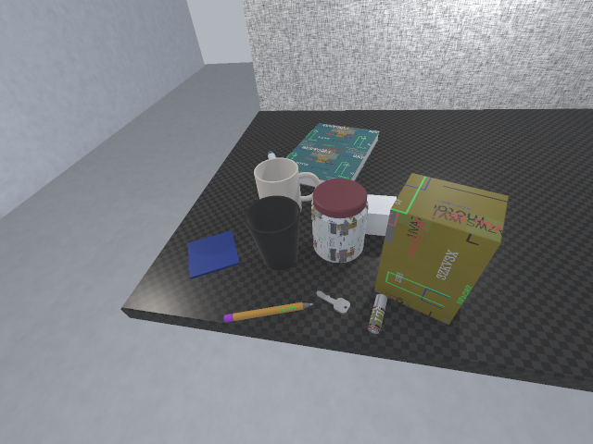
Taking depth into account, what's the distance between the pen near (266, 312) and the tile near (212, 254)? (in mm) Answer: 146
Taking depth into account, what's the distance between the spot at pixel (360, 197) and the block near (378, 214)? (in mm) Answer: 78
Taking depth into account, what's the distance between the spot at pixel (551, 156) and the mug near (281, 172)? (in mm) Answer: 568
Taking depth into account, what's the distance between the spot at pixel (499, 200) and the spot at pixel (463, 45)? (in mm) Answer: 661
Taking depth into account, what's the distance between the spot at pixel (399, 189) and the spot at pixel (6, 327)? (in mm) Answer: 1868
